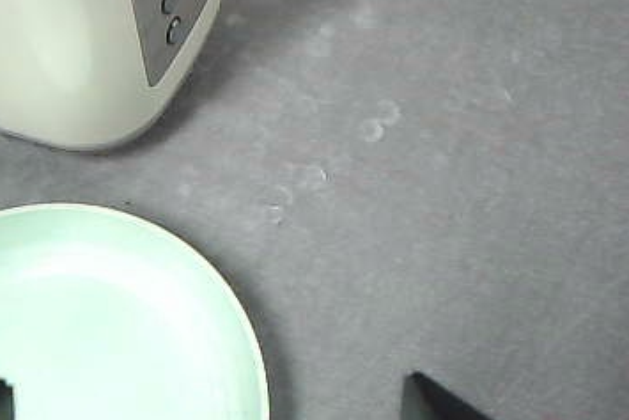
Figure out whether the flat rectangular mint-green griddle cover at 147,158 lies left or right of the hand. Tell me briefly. No flat rectangular mint-green griddle cover in view, so I can't say.
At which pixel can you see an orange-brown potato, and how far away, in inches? The camera can't see the orange-brown potato from here.
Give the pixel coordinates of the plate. 34,390
